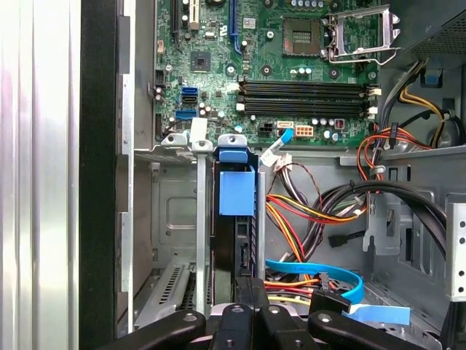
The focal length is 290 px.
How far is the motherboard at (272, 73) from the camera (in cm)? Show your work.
Real size ≈ 24.3 cm
Edges: (155, 73), (377, 73)
Size in the image = 377 − 155 = 222 px
Distance = focal length × real size ÷ size in the image = 290 × 24.3 ÷ 222 = 31.7 cm
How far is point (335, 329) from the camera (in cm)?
9.8
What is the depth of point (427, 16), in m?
0.26
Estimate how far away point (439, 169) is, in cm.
22.8
